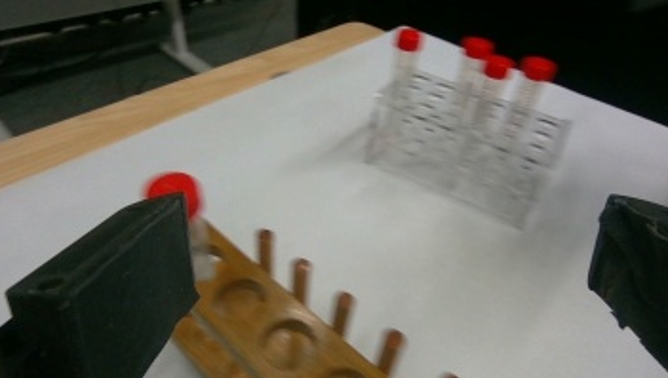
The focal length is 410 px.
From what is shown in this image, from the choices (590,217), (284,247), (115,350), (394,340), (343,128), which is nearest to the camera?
(115,350)

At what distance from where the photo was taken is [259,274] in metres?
0.193

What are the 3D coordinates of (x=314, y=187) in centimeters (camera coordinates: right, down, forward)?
(-1.6, -0.2, 37.1)

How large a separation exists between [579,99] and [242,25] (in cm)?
196.7

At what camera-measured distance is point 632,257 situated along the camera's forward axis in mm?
73

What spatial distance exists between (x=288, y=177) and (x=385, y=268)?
127mm

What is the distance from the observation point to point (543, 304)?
0.958 feet

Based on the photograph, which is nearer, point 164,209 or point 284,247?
point 164,209

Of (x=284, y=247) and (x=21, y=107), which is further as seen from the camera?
(x=21, y=107)

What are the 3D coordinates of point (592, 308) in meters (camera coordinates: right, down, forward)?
(0.190, 0.088, 0.292)

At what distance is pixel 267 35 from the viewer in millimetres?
2102

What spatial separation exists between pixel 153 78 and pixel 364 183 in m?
1.584

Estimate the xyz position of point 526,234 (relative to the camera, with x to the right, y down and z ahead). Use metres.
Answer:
(0.164, 0.039, 0.345)

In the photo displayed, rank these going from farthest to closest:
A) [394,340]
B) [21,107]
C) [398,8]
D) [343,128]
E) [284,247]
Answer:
[21,107] → [398,8] → [343,128] → [284,247] → [394,340]

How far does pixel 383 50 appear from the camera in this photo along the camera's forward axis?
60.5cm

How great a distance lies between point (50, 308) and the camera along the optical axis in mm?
56

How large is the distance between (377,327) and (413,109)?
18.3 centimetres

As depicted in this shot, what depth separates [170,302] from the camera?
8.0 cm

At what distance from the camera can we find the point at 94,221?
321mm

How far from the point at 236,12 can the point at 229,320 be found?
2.425m

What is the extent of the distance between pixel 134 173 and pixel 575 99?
1.753ft

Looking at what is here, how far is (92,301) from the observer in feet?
0.198
